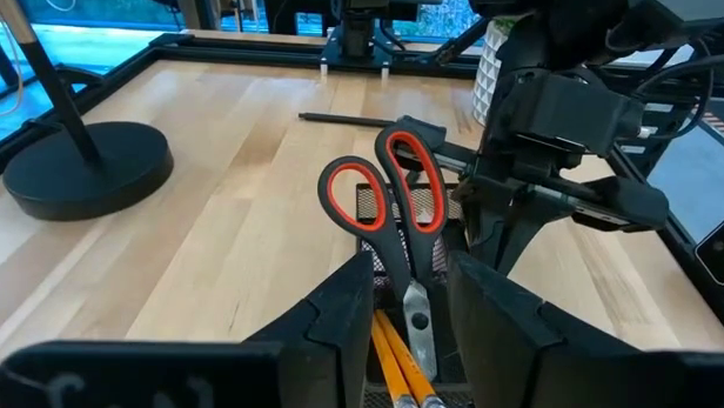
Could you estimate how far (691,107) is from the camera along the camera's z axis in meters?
0.66

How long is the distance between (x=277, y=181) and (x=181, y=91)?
0.29m

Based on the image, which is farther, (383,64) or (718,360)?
(383,64)

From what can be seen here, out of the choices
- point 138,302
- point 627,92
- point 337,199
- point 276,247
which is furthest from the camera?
point 627,92

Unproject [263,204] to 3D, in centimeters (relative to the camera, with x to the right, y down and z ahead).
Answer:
(-10.3, 0.0, 40.3)

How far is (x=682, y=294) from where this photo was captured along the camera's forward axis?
1.085 feet

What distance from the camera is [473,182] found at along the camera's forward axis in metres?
0.25

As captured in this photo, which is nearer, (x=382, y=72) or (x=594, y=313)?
(x=594, y=313)

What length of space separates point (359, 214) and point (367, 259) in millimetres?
286

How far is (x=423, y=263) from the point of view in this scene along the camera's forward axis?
8.77 inches

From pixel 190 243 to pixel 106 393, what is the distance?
0.34 meters

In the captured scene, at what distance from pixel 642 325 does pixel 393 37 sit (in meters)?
0.60

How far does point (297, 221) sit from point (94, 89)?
1.360ft

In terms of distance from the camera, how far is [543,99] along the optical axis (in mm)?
209

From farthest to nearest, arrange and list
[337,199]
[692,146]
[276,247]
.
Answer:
[692,146]
[337,199]
[276,247]

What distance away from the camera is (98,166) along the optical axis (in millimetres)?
397

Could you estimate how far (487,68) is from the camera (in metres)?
0.50

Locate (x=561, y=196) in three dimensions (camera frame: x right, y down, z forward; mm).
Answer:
(128, -5, 242)

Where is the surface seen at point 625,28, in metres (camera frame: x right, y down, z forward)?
(0.152, -0.101, 0.215)

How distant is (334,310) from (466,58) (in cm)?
70.9

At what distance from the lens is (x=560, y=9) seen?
0.25 meters

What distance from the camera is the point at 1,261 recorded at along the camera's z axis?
1.075ft

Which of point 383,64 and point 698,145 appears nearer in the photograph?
point 383,64
